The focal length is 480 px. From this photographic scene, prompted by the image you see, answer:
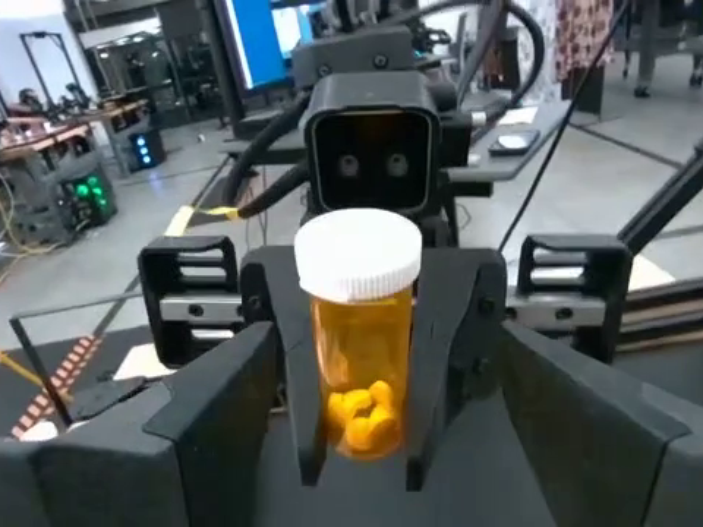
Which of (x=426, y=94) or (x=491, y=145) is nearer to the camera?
(x=426, y=94)

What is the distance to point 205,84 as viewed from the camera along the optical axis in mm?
5325

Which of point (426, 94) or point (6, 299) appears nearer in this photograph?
point (426, 94)

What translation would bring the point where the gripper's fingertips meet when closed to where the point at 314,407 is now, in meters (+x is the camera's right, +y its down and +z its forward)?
(-0.017, 0.016, 0.010)

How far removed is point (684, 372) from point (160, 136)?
5612 millimetres

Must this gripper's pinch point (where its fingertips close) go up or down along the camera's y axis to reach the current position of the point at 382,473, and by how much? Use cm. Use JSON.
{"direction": "down", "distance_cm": 16.6}

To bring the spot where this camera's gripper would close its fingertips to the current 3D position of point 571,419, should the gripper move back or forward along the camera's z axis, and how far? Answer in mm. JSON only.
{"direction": "back", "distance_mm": 32}

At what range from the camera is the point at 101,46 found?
487.4 cm

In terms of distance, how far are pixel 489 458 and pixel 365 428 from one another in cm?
34.7

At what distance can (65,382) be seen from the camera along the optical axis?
2.119 metres

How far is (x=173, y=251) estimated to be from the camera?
0.180 m

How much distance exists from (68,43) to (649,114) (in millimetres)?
5592

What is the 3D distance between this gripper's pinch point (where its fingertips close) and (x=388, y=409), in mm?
16

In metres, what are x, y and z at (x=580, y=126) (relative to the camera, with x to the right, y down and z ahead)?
(2.046, -1.224, 4.288)

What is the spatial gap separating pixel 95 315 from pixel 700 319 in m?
2.896

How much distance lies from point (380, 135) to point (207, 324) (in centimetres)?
10.5

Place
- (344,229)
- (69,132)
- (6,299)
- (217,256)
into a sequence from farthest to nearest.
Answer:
(69,132)
(6,299)
(217,256)
(344,229)

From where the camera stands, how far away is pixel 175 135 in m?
5.540

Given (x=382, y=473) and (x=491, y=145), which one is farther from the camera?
(x=491, y=145)

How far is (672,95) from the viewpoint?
181.25 inches

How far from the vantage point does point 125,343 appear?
92.08 inches

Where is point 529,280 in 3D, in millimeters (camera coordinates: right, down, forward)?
(69, 7, 185)

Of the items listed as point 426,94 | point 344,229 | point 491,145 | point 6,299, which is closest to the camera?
point 344,229

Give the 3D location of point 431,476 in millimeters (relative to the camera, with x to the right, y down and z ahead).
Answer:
(68, 184, 407)

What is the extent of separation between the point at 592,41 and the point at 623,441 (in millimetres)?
4970

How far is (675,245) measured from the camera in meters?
2.262

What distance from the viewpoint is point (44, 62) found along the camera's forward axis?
15.043 feet
